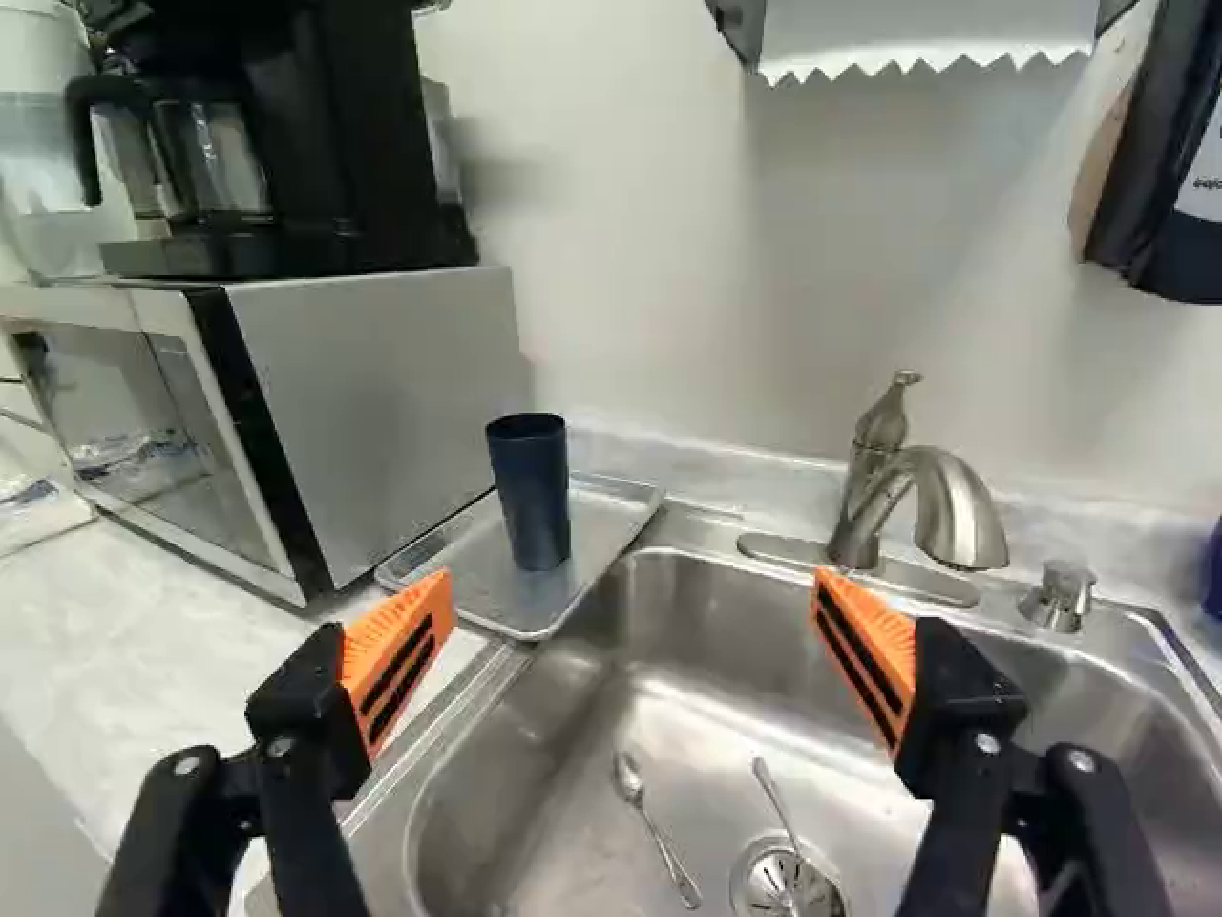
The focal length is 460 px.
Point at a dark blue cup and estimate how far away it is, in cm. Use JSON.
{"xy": [527, 444], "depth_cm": 45.9}
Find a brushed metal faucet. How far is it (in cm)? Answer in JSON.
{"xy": [961, 533], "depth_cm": 28.2}
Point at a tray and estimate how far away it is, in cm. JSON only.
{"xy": [506, 600], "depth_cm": 49.2}
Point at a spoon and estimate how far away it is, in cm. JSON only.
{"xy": [631, 784], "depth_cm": 52.0}
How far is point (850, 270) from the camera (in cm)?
50.7
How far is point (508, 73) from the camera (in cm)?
56.2
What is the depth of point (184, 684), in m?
0.41
